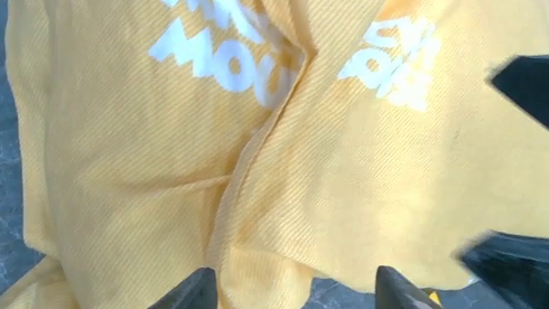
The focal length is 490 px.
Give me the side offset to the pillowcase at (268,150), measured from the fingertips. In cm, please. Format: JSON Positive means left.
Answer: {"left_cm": 1.4}
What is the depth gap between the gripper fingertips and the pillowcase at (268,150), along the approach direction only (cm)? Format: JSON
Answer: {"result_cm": 10.3}
